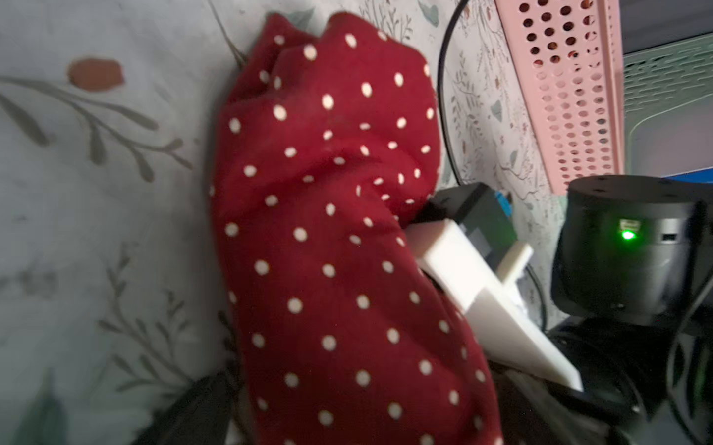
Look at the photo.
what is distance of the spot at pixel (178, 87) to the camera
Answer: About 9.2 cm.
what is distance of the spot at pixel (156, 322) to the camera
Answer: About 8.9 cm.
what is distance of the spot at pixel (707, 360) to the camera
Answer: About 16.2 cm.
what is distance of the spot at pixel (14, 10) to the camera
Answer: About 6.7 cm.
